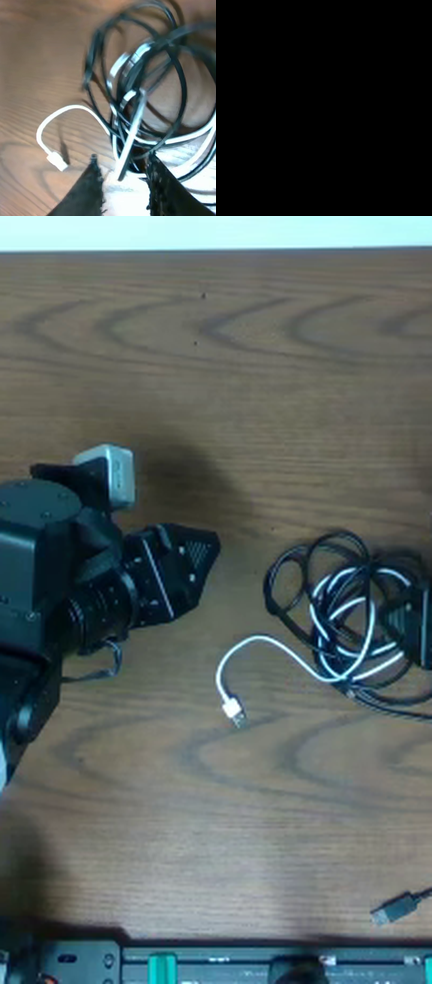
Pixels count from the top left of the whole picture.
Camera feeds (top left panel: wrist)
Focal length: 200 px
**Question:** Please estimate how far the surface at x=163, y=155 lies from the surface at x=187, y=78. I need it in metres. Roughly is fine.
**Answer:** Approx. 0.07m.

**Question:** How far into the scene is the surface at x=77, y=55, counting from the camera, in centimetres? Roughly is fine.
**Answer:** Approx. 23cm.

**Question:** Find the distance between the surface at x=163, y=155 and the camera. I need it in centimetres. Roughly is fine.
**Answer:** Approx. 18cm.

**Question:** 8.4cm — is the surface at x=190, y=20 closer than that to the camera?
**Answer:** No.

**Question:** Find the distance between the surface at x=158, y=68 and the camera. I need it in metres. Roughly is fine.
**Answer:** Approx. 0.18m.

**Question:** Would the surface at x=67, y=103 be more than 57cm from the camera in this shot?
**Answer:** No.

